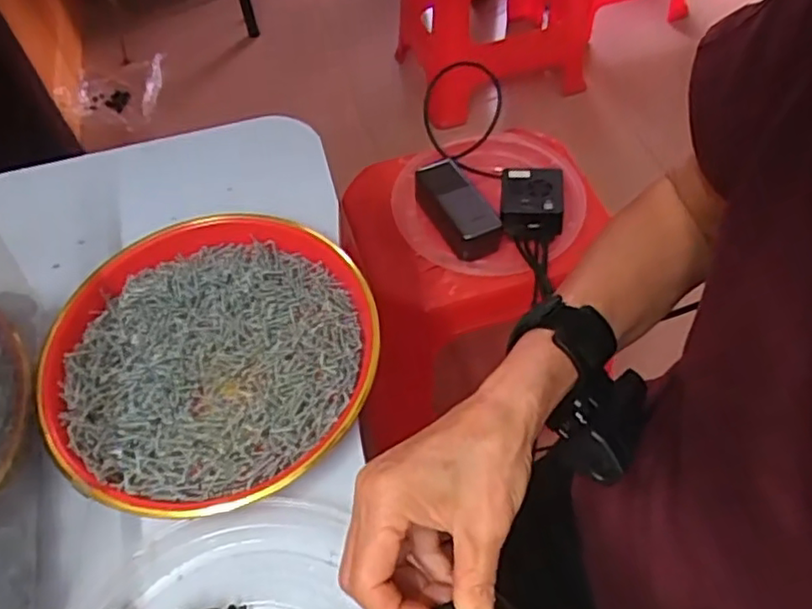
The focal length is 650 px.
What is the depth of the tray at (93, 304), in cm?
44.2
